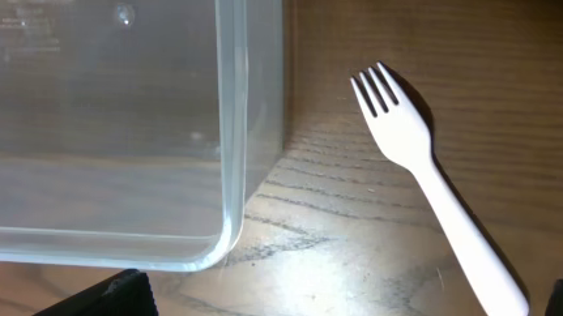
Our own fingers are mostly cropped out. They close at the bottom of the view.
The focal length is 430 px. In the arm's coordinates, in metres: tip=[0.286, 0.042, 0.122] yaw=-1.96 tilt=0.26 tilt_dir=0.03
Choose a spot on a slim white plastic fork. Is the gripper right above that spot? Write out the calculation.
Slim white plastic fork: pixel (397, 126)
Where the gripper would land: (372, 173)
Gap right in the picture ≈ 0.012 m
Gap up in the picture ≈ 0.026 m
Picture right, in the arm's axes = (cos(yaw), sin(yaw)) = (cos(-1.96), sin(-1.96)) = (-0.379, -0.925)
Picture up, in the arm's axes = (-sin(yaw), cos(yaw)) = (0.925, -0.379)
Move = gap right · picture right + gap up · picture up = 0.012 · (-0.379, -0.925) + 0.026 · (0.925, -0.379) = (0.020, -0.021) m
Target = tip + move = (0.286, 0.042) + (0.020, -0.021) = (0.306, 0.021) m
Distance to move = √(0.020² + (-0.021)²) = 0.029 m
Lined up (within 0.02 m)? 0.029 ≥ 0.02, so no
